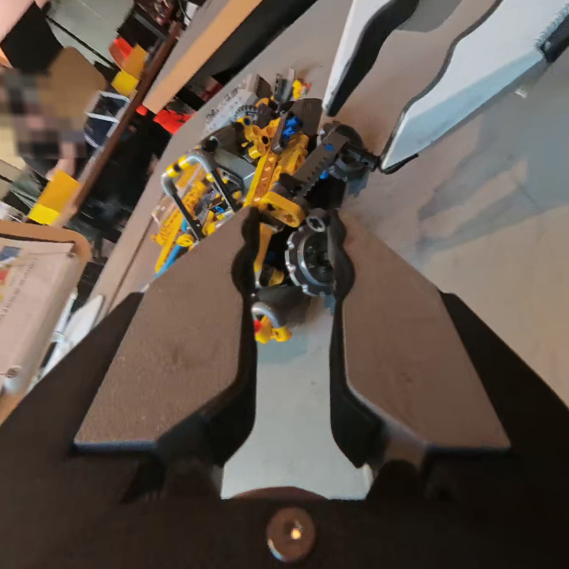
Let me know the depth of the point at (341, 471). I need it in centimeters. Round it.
about 18cm
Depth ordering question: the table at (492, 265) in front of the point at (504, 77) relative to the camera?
no
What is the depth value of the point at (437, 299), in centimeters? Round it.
about 9cm
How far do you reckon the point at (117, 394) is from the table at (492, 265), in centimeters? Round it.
about 15cm
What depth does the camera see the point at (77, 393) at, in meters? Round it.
about 0.07m
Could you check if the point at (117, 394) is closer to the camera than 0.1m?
yes
